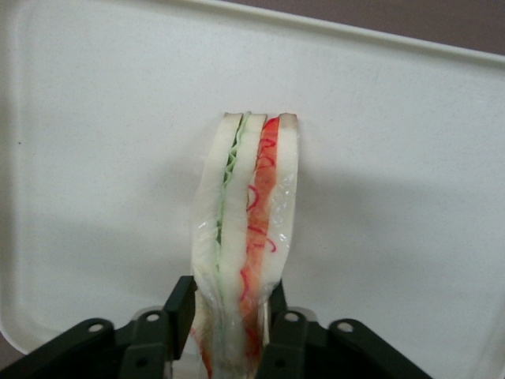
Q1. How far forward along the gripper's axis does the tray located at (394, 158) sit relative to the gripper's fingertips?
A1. 4.4 cm.

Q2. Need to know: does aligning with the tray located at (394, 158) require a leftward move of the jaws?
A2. No.

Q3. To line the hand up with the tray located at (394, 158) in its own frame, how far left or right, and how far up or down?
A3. Right: 10.2 cm, up: 6.9 cm.

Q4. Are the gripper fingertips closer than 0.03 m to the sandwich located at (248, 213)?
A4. No.

